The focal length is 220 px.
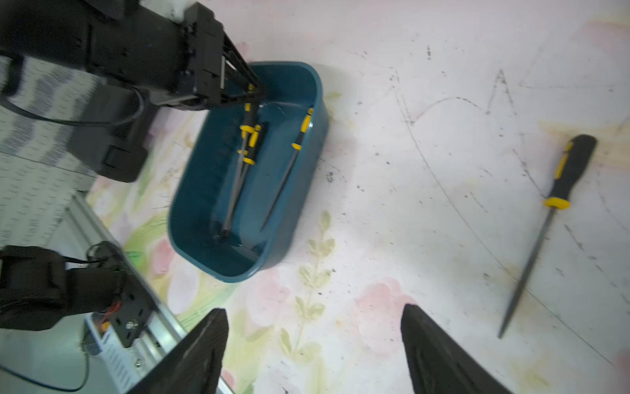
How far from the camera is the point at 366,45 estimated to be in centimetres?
31.0

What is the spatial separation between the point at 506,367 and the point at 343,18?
429mm

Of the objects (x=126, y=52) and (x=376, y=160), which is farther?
(x=376, y=160)

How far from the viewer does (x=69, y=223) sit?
50.6 centimetres

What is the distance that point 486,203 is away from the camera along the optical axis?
21.3cm

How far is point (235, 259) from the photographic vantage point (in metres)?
0.29

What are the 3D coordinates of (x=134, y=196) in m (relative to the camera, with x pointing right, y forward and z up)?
(-0.351, 0.436, -0.006)

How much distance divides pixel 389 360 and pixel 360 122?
246 millimetres

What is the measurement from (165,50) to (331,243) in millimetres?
230

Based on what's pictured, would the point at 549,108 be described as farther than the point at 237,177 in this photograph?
No

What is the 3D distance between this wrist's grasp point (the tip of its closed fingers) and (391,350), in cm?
16.8

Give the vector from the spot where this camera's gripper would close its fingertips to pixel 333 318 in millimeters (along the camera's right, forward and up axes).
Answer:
(24, 145, -77)

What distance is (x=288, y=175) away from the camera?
1.001 feet

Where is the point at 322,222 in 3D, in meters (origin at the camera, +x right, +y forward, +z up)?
(0.014, 0.272, -0.034)

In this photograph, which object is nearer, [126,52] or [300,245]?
[126,52]

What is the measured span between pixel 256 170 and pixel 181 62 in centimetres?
16.3

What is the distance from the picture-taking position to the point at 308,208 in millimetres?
284

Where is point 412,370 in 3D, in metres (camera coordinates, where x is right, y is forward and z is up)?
(0.040, 0.087, -0.065)

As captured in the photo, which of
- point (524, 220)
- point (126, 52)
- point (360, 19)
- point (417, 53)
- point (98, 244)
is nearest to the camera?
point (126, 52)

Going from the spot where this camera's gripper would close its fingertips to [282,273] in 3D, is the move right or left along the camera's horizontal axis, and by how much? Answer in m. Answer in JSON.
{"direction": "left", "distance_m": 0.037}

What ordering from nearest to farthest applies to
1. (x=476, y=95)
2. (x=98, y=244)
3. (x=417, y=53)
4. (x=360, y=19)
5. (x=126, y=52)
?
(x=126, y=52) < (x=476, y=95) < (x=417, y=53) < (x=360, y=19) < (x=98, y=244)

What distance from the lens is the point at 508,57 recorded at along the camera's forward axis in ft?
0.78

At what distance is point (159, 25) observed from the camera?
17.0cm

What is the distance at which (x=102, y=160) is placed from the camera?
394 mm

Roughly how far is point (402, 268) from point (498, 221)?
97mm

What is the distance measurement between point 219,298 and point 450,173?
32.1cm

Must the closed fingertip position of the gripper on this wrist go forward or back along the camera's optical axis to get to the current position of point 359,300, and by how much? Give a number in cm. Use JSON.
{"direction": "forward", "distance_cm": 14.0}
